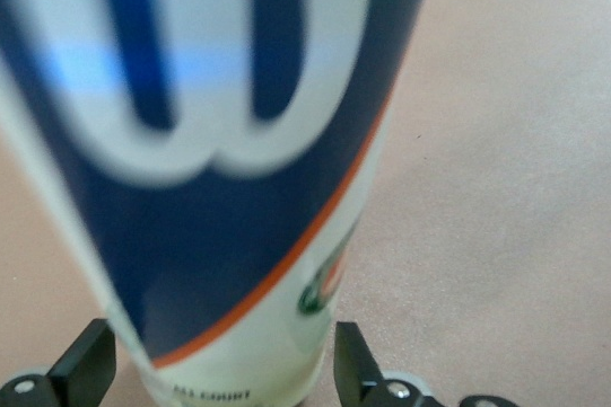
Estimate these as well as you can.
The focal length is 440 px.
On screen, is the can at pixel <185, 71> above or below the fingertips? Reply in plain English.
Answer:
The can at pixel <185, 71> appears above the fingertips in the image.
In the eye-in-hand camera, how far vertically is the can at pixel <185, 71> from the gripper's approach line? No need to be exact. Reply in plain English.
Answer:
Roughly 9 cm up.
